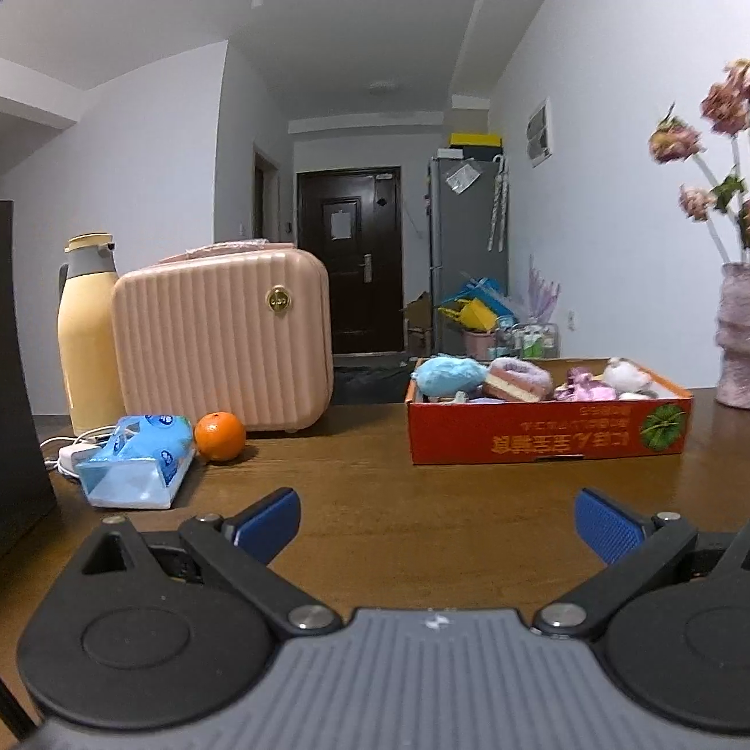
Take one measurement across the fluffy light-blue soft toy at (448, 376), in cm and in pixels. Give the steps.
Real size ≈ 8.6 cm
Opposite edges: (412, 376), (485, 376)
Apparent size = 485 - 412 = 73 px
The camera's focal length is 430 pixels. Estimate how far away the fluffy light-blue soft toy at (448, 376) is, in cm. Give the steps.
Distance = focal length · real size / apparent size = 430 · 8.6 / 73 = 50.7 cm
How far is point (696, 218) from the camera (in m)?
0.603
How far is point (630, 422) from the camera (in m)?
0.440
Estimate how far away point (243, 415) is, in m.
0.513
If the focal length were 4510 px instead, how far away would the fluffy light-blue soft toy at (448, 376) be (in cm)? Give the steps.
Distance = focal length · real size / apparent size = 4510 · 8.6 / 73 = 531.3 cm
